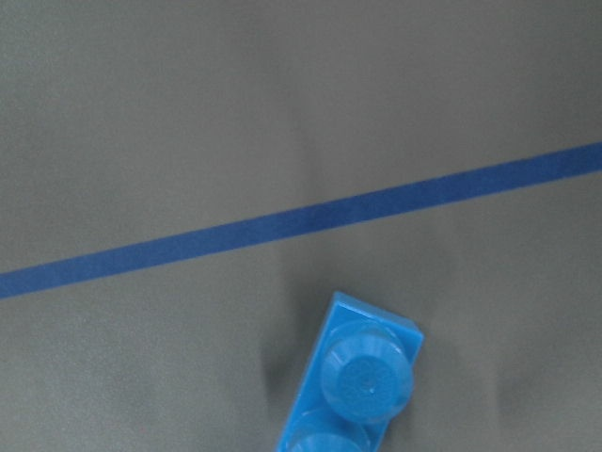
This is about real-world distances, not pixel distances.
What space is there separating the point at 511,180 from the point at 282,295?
95mm

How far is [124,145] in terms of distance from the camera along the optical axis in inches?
6.66

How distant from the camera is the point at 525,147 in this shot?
0.158 meters

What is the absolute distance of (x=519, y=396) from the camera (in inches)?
6.46

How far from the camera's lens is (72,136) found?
0.559ft

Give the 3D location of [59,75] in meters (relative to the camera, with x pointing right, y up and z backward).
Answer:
(-0.094, 0.059, -0.169)

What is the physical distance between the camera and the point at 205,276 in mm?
171

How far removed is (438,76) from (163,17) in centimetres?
10.5

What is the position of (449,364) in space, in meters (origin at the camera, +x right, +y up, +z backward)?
(0.056, -0.052, -0.165)

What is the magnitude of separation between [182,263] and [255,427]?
0.071 meters

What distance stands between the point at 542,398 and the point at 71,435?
0.615ft

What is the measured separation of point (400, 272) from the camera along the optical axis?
6.47 inches

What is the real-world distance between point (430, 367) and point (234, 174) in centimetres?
10.4

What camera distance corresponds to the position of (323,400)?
0.493 ft

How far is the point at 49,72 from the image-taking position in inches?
6.66

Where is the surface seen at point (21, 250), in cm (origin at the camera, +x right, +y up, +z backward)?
(-11.3, -0.9, -17.6)

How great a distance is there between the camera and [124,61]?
0.547 feet

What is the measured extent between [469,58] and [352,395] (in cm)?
12.3
